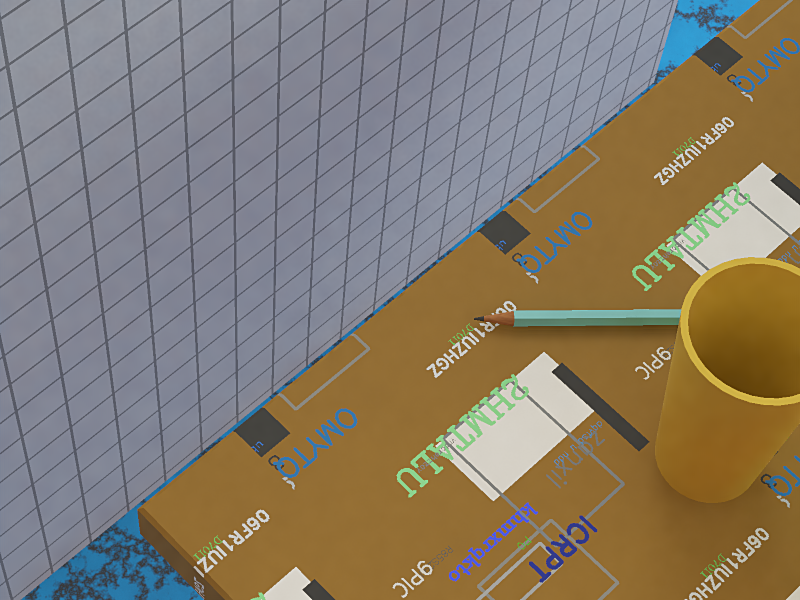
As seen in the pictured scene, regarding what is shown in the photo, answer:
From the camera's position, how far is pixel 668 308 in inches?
36.25

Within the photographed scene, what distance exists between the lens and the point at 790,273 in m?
0.802

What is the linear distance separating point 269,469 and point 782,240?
0.869 feet

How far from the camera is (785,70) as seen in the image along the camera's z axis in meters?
0.992

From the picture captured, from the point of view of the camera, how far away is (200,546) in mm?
849

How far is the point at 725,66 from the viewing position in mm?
990

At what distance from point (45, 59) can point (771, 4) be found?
0.408 meters

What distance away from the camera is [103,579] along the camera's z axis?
169.0 cm

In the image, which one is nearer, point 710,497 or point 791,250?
point 710,497

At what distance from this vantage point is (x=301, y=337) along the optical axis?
1.743 m

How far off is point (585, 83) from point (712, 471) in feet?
3.386

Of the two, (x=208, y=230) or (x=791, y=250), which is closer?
(x=791, y=250)

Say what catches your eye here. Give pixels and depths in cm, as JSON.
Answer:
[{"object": "pencil", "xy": [585, 317], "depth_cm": 90.7}]

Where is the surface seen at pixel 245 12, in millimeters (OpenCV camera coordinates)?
(-97, -181, 1278)

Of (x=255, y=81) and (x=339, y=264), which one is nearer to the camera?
(x=255, y=81)

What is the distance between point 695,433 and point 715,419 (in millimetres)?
23

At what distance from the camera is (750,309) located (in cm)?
82.7

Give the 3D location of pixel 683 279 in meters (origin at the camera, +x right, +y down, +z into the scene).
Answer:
(0.130, -0.009, 0.929)
